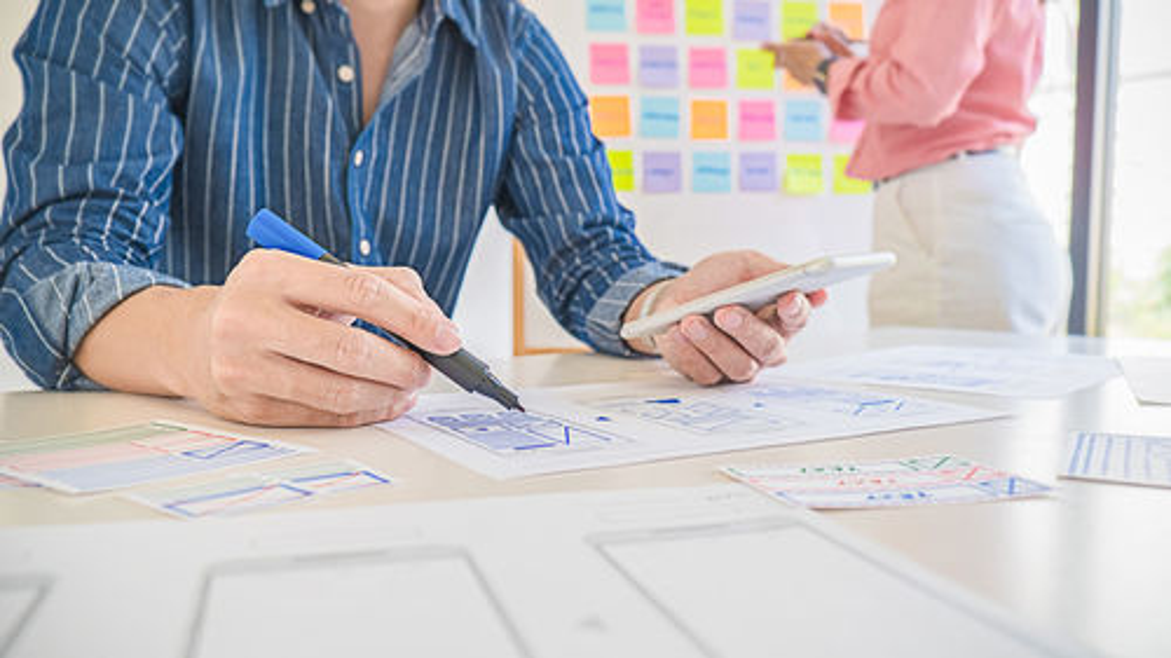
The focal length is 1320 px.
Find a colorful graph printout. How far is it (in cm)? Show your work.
Position in the image: (886, 483)
Edge pixels: (724, 471), (1048, 488)
Size in the image = √((1048 − 724)² + (488 − 471)²) = 324 px
Actual size ≈ 11.7 cm
Depth = focal length × actual size / size in the image = 1320 × 11.7 / 324 = 47.7 cm
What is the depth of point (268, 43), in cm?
86.2
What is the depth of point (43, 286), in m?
0.66
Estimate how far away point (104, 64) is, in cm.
76.4
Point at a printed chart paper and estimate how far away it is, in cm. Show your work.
Position in the image: (654, 422)
Edge pixels: (382, 427), (996, 413)
Size in the image = √((996 − 382)² + (427 − 413)²) = 614 px
Actual size ≈ 27.2 cm
Depth = focal length × actual size / size in the image = 1320 × 27.2 / 614 = 58.5 cm
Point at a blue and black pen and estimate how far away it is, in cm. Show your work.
Position in the image: (441, 364)
Edge pixels: (256, 216), (523, 410)
Size in the image = √((523 − 256)² + (410 − 216)²) = 330 px
Actual size ≈ 14.7 cm
Depth = focal length × actual size / size in the image = 1320 × 14.7 / 330 = 58.8 cm
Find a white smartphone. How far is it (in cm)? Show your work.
Position in the image: (767, 289)
Edge pixels: (621, 331), (893, 254)
Size in the image = √((893 − 621)² + (331 − 254)²) = 283 px
Actual size ≈ 14.1 cm
Depth = focal length × actual size / size in the image = 1320 × 14.1 / 283 = 65.8 cm
